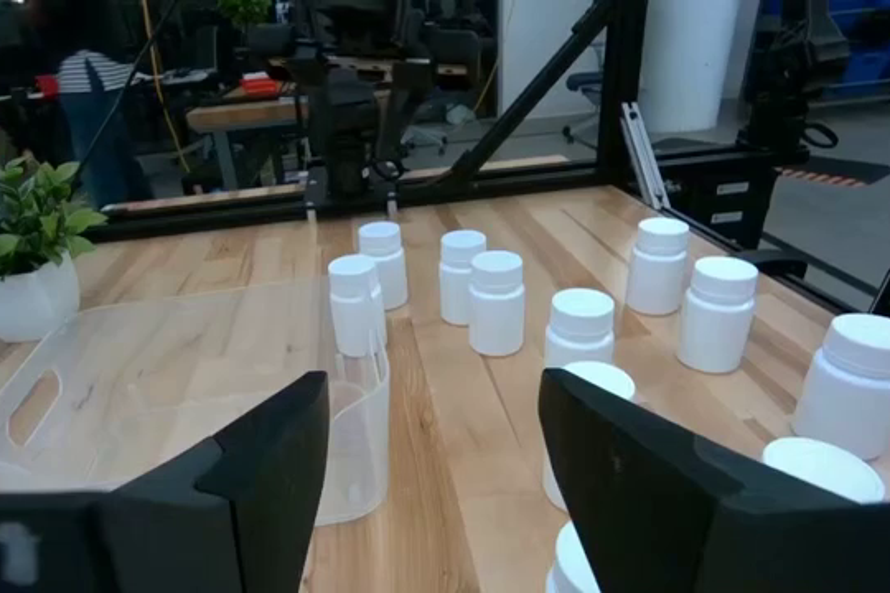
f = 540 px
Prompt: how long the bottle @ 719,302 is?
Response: Roughly 7.6 centimetres.

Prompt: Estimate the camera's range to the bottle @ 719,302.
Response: 33.3 centimetres.

